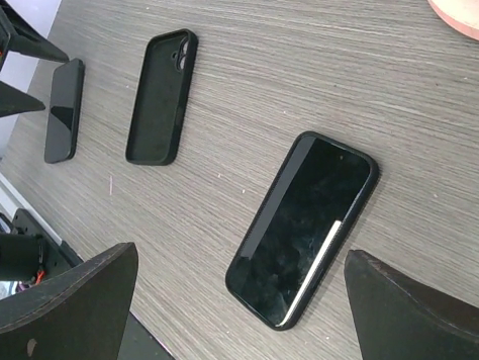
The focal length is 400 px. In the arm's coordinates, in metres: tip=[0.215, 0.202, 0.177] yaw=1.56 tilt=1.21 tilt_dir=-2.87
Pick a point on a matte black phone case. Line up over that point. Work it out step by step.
Matte black phone case: at (165, 83)
Spot straight below the gripper: (376, 281)
Error right in the picture: about -0.216 m
Error up in the picture: about 0.225 m
Picture right, in the arm's axes = (cos(yaw), sin(yaw)) = (cos(1.56), sin(1.56)) = (0.011, 1.000)
Picture up, in the arm's axes = (-sin(yaw), cos(yaw)) = (-1.000, 0.011)
Move = error right * picture right + error up * picture up = -0.216 * (0.011, 1.000) + 0.225 * (-1.000, 0.011) = (-0.227, -0.214) m
New position = tip + move = (0.215, 0.202) + (-0.227, -0.214) = (-0.012, -0.012) m
Distance to move = sqrt((-0.227)^2 + (-0.214)^2) = 0.312 m
Lined up before the move (within 0.02 m)? 0.312 >= 0.02, so no
